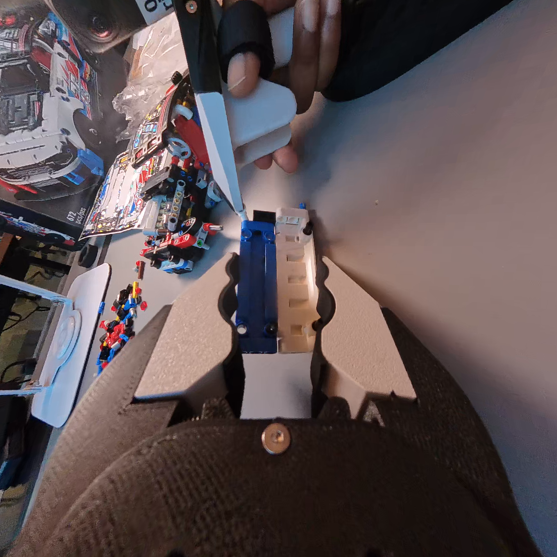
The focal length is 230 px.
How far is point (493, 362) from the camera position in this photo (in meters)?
0.10

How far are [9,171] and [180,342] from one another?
0.54m

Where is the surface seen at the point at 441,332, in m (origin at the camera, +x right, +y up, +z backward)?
(0.076, -0.026, -0.110)

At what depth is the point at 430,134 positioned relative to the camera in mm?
140

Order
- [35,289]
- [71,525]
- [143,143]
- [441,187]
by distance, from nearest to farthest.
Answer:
[71,525]
[441,187]
[143,143]
[35,289]

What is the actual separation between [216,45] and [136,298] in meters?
0.26

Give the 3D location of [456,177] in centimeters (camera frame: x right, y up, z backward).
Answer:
(9.5, 5.4, -12.5)

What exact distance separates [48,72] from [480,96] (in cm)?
63.7

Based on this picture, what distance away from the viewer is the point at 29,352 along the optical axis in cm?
285.0

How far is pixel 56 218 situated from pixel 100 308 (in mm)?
234

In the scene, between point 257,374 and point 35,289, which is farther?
point 35,289

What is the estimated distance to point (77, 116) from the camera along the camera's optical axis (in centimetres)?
44.2

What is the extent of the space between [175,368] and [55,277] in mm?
3904

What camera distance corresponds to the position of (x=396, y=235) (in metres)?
0.13

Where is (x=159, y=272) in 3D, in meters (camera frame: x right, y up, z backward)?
(-0.141, 0.006, -0.275)

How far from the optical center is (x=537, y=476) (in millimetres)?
82

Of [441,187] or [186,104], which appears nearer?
[441,187]

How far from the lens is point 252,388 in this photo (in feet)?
0.52

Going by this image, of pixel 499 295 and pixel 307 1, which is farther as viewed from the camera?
pixel 307 1

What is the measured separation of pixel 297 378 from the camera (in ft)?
0.47

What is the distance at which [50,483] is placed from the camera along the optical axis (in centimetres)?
4.6

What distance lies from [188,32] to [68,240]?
0.51 metres

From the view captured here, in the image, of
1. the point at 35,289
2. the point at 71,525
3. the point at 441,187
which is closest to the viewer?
the point at 71,525
